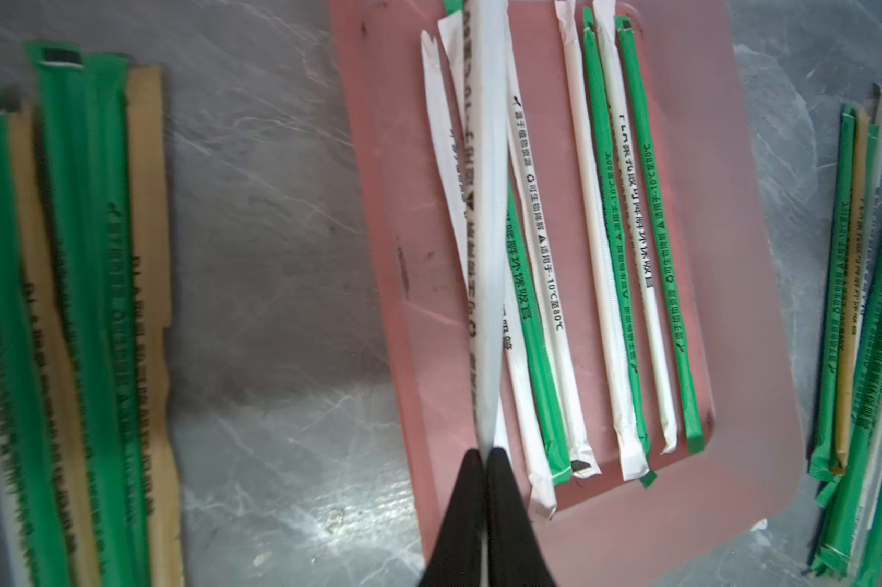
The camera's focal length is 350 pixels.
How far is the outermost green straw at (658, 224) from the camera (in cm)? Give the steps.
True size ≈ 23.9 cm
Endpoints: (623, 16), (698, 452)
Size in the image = sqrt((698 - 623)^2 + (452 - 16)^2) = 442 px
Distance = focal length * true size / size in the image = 350 * 23.9 / 442 = 18.9 cm
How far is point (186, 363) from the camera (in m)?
0.14
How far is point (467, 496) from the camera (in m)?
0.07
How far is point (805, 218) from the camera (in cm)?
24.3
